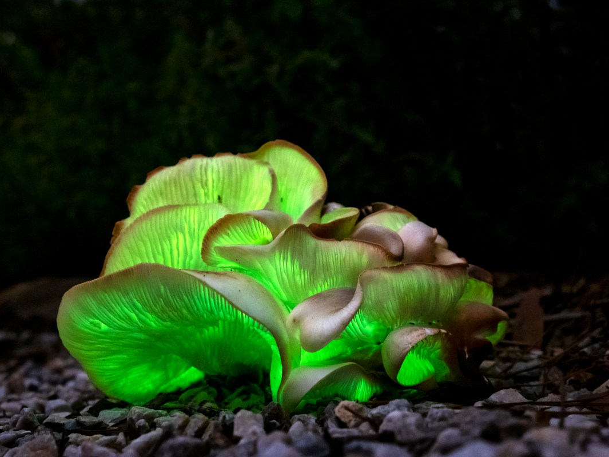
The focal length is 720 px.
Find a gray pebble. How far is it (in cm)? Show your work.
Location: (403, 426)
Opposite edges: (380, 424), (423, 428)
Apparent size = √((423 - 380)² + (428 - 424)²) = 43 px
True size ≈ 2.0 cm
Distance from the camera = focal length · true size / apparent size = 720 · 2.0 / 43 = 33.5 cm
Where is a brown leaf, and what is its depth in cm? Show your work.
Location: (529, 320)
Opposite edges: (527, 344), (532, 288)
Apparent size = √((532 - 527)² + (344 - 288)²) = 56 px
True size ≈ 4.5 cm
Distance from the camera = focal length · true size / apparent size = 720 · 4.5 / 56 = 57.9 cm
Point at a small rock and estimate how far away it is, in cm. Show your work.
Location: (503, 397)
Opposite edges: (474, 405), (524, 397)
Apparent size = √((524 - 474)² + (405 - 397)²) = 51 px
True size ≈ 2.9 cm
Distance from the camera = focal length · true size / apparent size = 720 · 2.9 / 51 = 40.9 cm
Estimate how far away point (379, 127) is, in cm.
73.6
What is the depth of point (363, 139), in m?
0.722
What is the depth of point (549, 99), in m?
0.708
